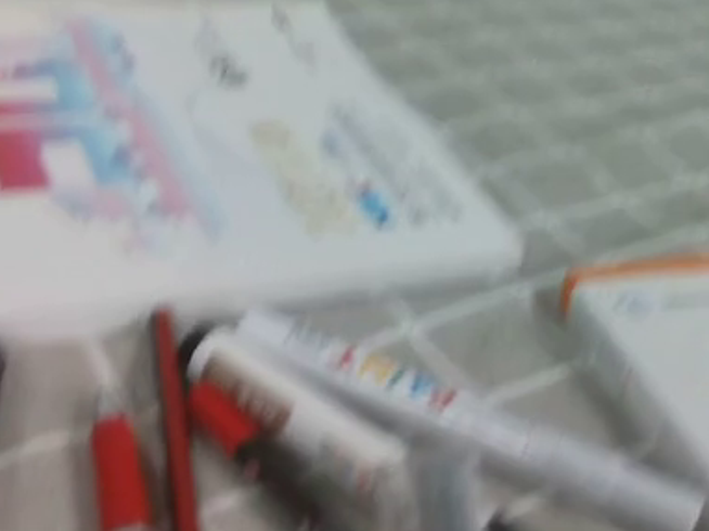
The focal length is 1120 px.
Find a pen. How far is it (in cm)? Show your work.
Location: (125, 511)
Opposite edges: (96, 477), (142, 472)
Span in the image = √((142 − 96)² + (477 − 472)²) = 46 px
Real span ≈ 1.2 cm
Depth = focal length × real span / span in the image = 1120 × 1.2 / 46 = 29.2 cm
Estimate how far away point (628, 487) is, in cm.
32.0
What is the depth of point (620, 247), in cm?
44.4
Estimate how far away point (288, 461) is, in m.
0.31
